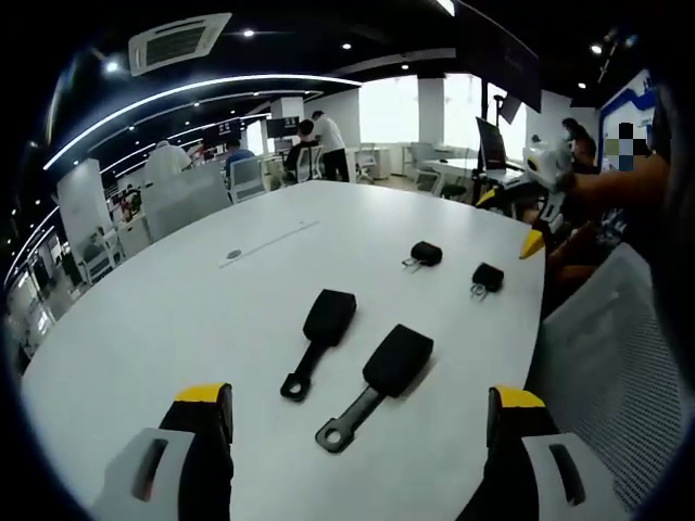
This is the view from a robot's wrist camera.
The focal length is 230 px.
Say the depth of the surface at <393, 333>. Answer in a sentence.

It's roughly 25.3cm from the lens.

I want to know how far the surface at <441, 283> is from the surface at <366, 433>. Tell me briefly.

About 27.1cm.

Check whether the distance from the camera to the surface at <187, 251> exceeds 40cm. Answer yes or no.

Yes.

